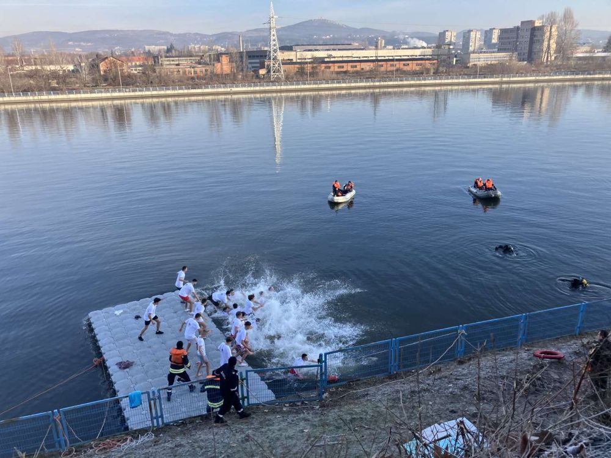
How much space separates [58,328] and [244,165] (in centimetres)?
2972

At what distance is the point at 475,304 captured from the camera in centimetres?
1983

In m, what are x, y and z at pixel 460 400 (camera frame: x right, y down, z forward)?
(4.26, 4.71, 12.15)

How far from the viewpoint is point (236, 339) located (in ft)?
50.8

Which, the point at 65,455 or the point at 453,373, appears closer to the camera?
the point at 65,455

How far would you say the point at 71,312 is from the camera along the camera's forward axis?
19.9 meters

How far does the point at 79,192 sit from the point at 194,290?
24184mm

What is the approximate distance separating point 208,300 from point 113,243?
1061 cm

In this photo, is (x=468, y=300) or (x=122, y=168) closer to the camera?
(x=468, y=300)

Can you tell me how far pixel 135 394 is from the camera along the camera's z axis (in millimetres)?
11391

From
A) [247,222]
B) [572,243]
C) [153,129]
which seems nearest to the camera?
[572,243]

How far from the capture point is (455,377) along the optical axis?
13406 millimetres

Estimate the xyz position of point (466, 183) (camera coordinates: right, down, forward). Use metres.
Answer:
(13.99, -3.96, 38.41)

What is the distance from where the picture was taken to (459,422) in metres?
4.84

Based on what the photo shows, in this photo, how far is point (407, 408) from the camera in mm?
11836

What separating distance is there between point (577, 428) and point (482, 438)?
134 centimetres

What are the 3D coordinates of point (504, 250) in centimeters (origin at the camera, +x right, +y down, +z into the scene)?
(1109, 117, 2456)

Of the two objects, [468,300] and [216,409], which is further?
[468,300]

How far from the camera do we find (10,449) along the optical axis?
11359mm

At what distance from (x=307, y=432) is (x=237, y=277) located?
40.1 feet

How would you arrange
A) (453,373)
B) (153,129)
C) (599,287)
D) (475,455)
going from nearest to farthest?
(475,455), (453,373), (599,287), (153,129)

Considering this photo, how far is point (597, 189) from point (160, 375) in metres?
36.7

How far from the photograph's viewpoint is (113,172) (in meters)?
43.8
